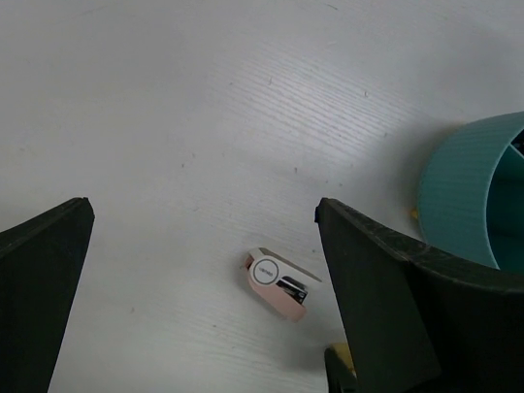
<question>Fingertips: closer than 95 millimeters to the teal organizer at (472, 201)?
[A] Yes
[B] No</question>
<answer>[B]</answer>
